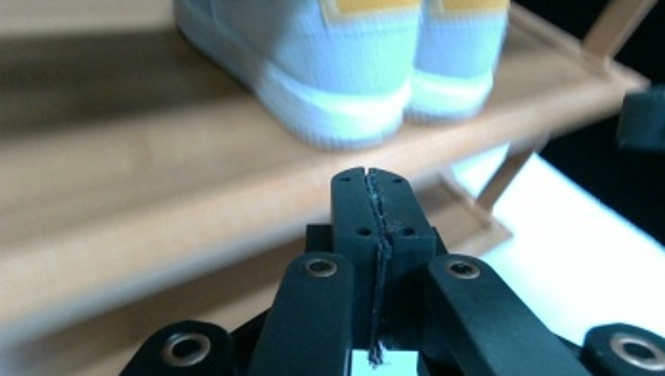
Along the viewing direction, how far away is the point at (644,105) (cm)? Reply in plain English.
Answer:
Its depth is about 18.0 centimetres.
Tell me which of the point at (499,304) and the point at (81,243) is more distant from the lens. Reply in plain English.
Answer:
Farther: the point at (81,243)
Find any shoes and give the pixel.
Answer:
(346,41)
